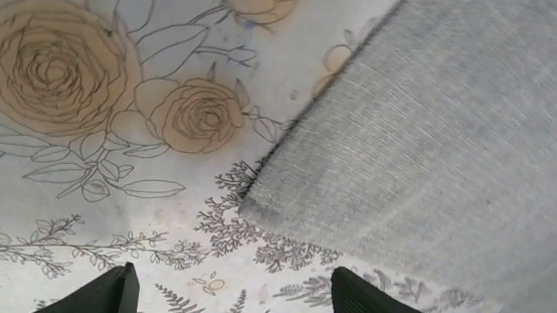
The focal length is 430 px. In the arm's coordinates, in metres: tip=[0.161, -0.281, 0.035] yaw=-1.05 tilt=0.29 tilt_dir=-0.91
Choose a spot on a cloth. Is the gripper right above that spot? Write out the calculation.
Cloth: pixel (462, 169)
Where the gripper would land: (213, 215)
Gap right in the picture: about 0.108 m
Gap up in the picture: about -0.002 m
Picture right, in the arm's axes = (cos(yaw), sin(yaw)) = (cos(-1.05), sin(-1.05)) = (0.498, -0.867)
Picture up, in the arm's axes = (-sin(yaw), cos(yaw)) = (0.867, 0.498)
Move = gap right * picture right + gap up * picture up = 0.108 * (0.498, -0.867) + (-0.002) * (0.867, 0.498) = (0.052, -0.095) m
Goal = tip + move = (0.161, -0.281) + (0.052, -0.095) = (0.213, -0.376) m
Length of the move = sqrt(0.052^2 + (-0.095)^2) = 0.108 m
Lined up (within 0.02 m)? 0.108 >= 0.02, so no
